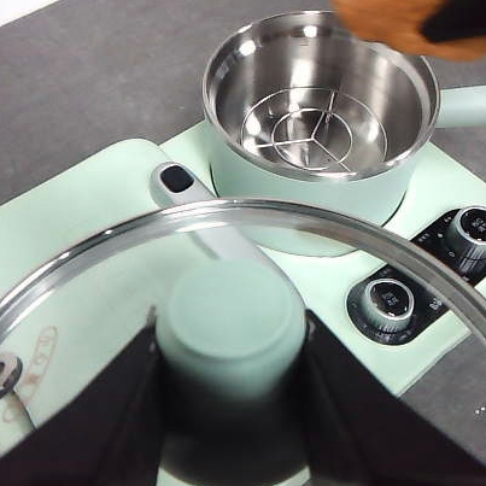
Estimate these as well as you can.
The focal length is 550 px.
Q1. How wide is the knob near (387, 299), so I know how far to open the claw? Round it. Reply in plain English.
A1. It measures about 0.03 m.

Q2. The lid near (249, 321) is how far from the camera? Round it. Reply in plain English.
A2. It's 0.11 m away.

